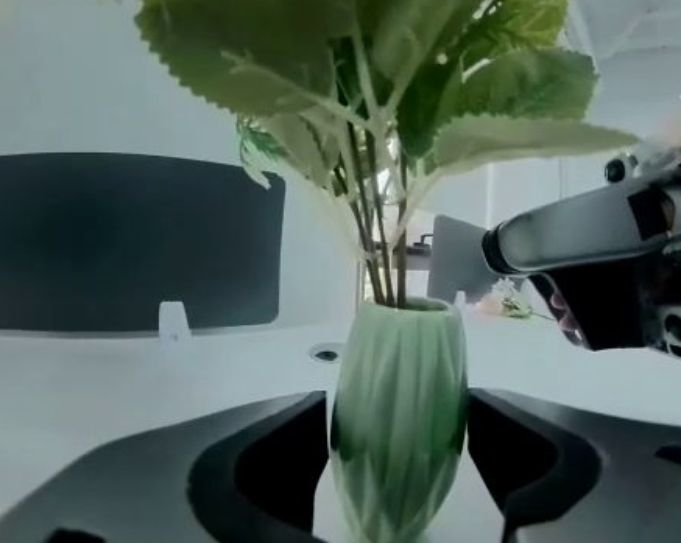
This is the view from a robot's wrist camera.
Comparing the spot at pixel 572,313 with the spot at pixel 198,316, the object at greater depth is the spot at pixel 198,316.
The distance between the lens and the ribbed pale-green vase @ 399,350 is 6.6 cm.
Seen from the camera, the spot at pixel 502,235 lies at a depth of 8.4 cm.
